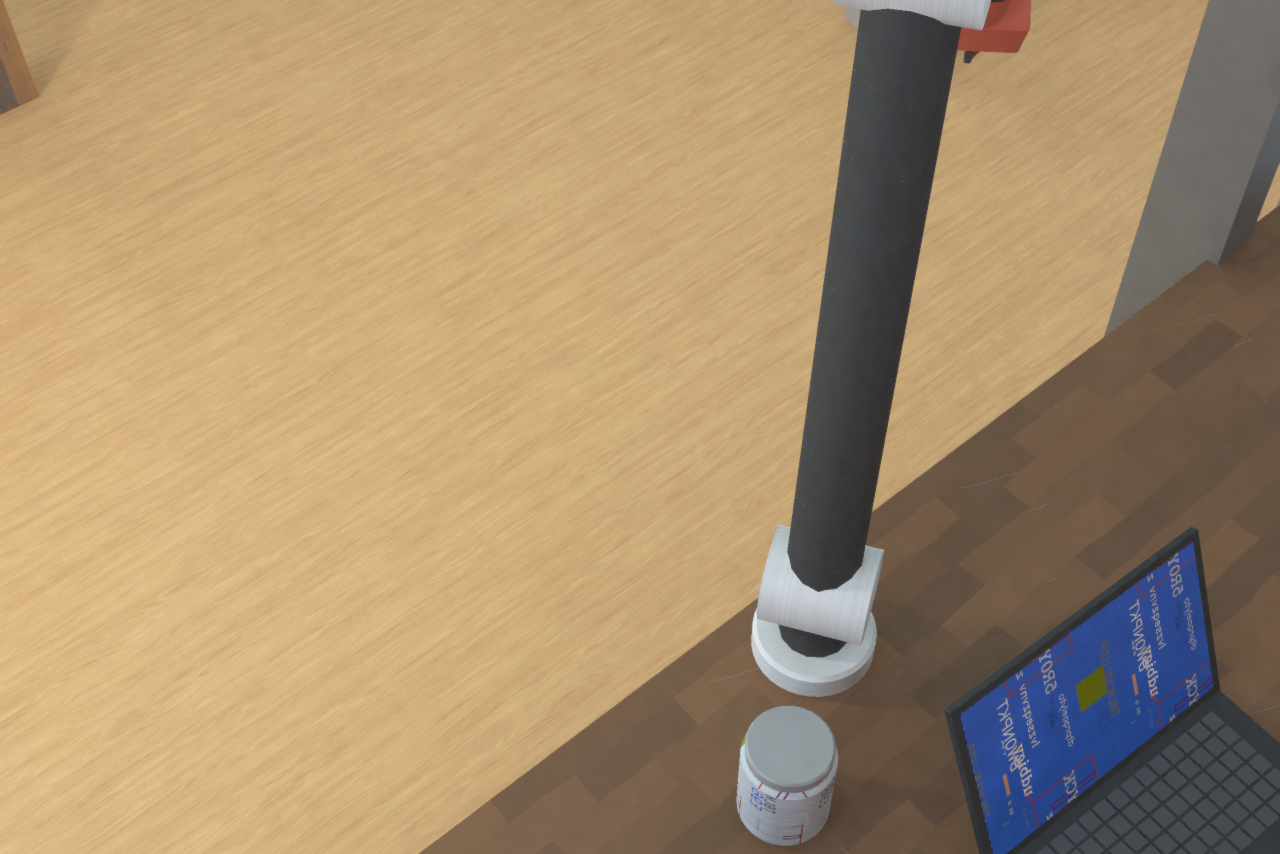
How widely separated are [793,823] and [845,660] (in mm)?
190

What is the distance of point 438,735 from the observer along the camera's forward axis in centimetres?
236.0

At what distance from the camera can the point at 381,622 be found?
2.488 metres

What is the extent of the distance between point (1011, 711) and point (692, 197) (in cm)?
186.6

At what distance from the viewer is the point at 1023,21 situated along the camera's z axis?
150.9cm

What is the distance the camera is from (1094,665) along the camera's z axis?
1.438 metres

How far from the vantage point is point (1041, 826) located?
1.460m

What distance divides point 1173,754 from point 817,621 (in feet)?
1.195

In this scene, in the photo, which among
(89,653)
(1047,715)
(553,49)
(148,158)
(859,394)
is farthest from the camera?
(553,49)

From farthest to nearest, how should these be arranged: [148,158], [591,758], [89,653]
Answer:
1. [148,158]
2. [89,653]
3. [591,758]

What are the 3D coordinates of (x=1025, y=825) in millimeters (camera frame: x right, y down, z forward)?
(350, 361, 1446)

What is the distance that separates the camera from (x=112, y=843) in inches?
88.80

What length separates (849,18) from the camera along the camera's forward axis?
344.8 cm

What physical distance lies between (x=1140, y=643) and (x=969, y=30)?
597mm

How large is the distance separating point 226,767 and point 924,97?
1625 mm

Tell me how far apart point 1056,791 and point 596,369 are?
1504 millimetres

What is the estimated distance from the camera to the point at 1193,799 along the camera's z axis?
58.36 inches

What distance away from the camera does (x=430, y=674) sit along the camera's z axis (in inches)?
95.56

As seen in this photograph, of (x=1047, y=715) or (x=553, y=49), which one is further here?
(x=553, y=49)

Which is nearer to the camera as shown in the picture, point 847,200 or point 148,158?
point 847,200

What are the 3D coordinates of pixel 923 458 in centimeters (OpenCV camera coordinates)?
(47.8, 5.3, 268.7)

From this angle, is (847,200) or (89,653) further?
(89,653)

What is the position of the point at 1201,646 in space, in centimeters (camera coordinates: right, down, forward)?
(53.5, 20.9, 152.1)
